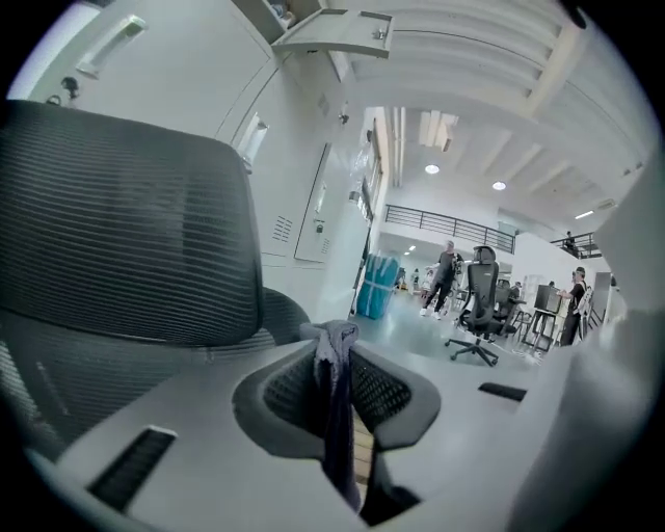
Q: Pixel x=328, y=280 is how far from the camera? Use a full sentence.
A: Judging by eye, pixel x=328, y=280 is 828 mm from the camera.
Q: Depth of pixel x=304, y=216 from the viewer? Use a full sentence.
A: The image puts pixel x=304, y=216 at a depth of 519 mm.
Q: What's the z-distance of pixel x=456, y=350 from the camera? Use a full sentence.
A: Pixel x=456, y=350 is at a depth of 1418 mm.
